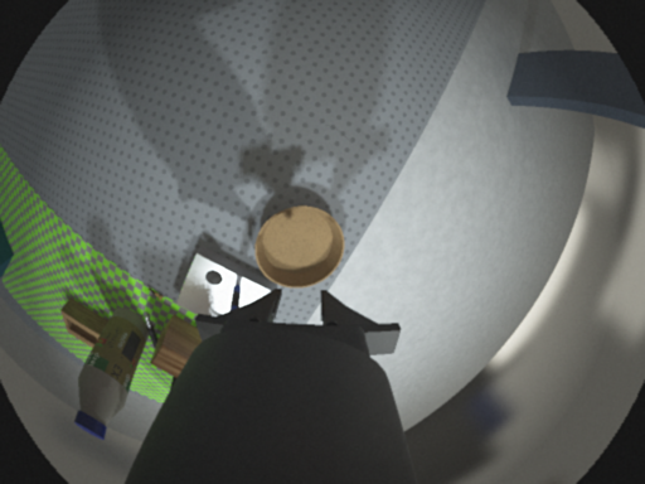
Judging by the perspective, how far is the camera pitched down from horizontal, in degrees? 62
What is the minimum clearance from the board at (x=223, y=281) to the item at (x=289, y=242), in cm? 1.0
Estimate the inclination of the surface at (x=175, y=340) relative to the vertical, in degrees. 0
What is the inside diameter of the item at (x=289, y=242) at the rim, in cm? 6.7
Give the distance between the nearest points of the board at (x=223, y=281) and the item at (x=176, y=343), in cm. 2.8
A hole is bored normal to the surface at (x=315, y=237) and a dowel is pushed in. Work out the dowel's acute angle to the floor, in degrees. 90
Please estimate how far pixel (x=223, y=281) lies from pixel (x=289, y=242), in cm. 6.3
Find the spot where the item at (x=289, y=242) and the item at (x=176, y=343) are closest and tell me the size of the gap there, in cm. 10.8
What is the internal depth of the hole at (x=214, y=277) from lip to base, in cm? 1.3
